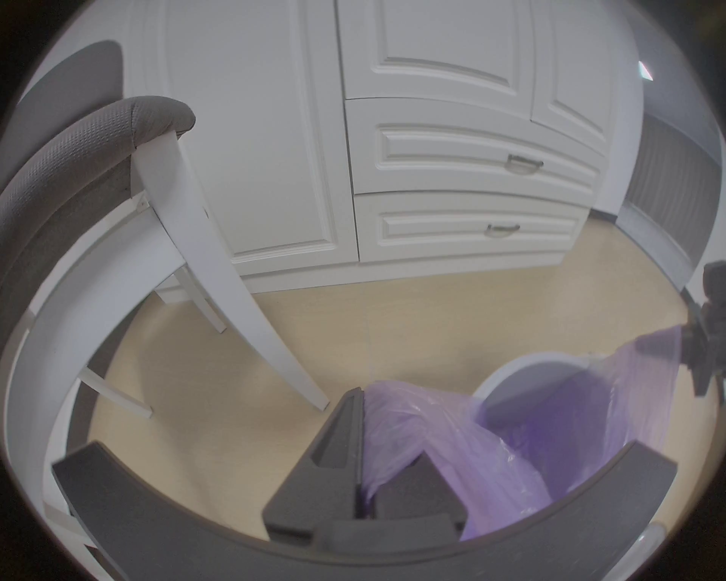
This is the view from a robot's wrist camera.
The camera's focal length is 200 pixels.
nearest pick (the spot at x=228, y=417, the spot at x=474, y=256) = spot at x=228, y=417
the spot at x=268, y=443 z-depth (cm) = 29
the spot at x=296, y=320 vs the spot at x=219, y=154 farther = spot at x=296, y=320
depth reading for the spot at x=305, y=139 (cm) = 30
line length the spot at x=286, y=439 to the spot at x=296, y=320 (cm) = 29
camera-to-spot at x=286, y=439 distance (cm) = 30
